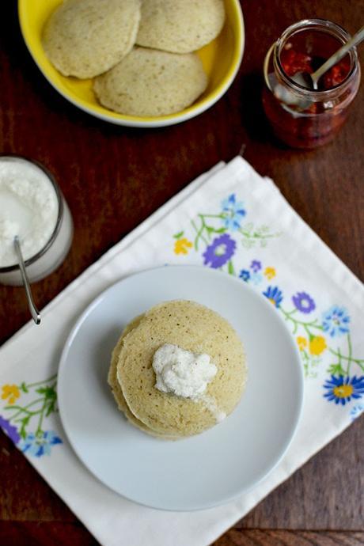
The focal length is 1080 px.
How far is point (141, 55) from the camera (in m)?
0.72
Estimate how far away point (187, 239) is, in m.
0.74
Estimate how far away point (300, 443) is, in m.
0.72
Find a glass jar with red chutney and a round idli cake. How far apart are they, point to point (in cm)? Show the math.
Glass jar with red chutney: pixel (304, 101), depth ≈ 70.4 cm
Round idli cake: pixel (194, 357), depth ≈ 65.2 cm
Difference across the image ≈ 17.7 cm
Depth difference = 70.4 − 65.2 = 5.2 cm
Distance = √(difference across the image² + depth difference²) = √(17.7² + 5.2²) = 18.4 cm
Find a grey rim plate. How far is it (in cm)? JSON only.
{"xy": [200, 453], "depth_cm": 70.2}
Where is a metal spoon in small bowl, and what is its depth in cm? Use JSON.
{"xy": [26, 282], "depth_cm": 68.5}
